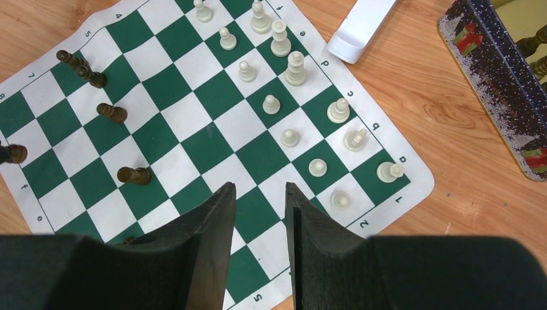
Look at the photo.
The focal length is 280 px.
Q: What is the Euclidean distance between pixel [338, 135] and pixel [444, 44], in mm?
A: Roughly 132 millimeters.
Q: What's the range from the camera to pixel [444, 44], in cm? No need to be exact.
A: 26 centimeters or so.
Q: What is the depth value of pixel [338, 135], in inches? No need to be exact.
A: 10 inches, roughly.
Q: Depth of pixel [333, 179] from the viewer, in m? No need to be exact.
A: I'd say 0.25 meters.
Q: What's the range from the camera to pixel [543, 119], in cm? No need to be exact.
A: Its depth is about 20 centimeters.
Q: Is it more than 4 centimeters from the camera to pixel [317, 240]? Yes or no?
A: Yes.
